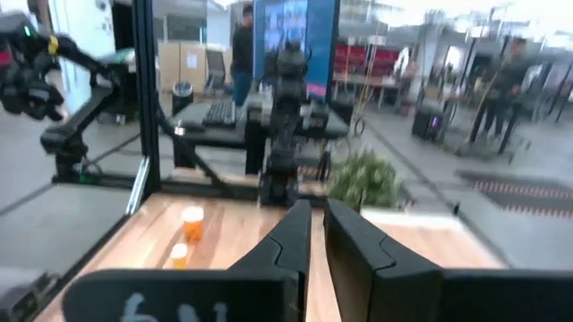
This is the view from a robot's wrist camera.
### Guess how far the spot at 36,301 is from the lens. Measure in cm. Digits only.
44

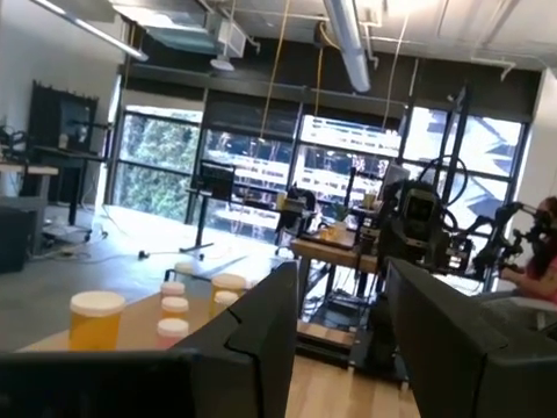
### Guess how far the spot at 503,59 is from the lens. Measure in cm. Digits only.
372

